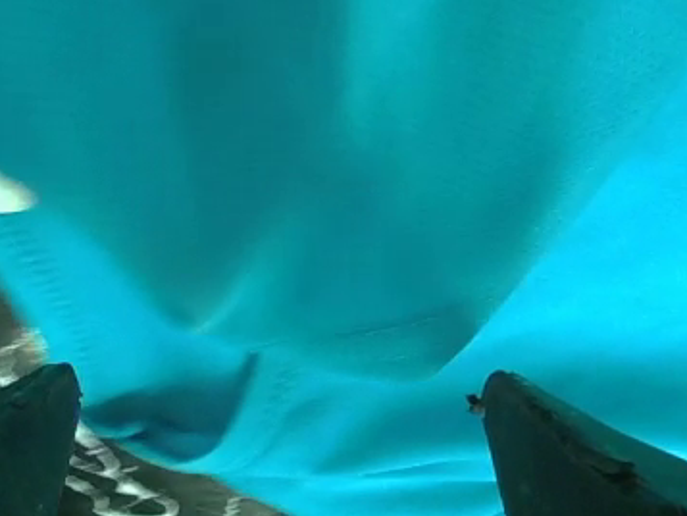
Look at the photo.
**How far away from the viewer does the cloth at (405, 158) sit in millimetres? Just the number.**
164

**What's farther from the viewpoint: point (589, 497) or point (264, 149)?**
point (264, 149)

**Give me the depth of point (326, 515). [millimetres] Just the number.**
256

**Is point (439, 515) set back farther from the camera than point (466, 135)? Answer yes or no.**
yes

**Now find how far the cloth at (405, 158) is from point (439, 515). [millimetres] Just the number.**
149

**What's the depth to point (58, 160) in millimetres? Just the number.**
156

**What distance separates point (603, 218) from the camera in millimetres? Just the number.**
187

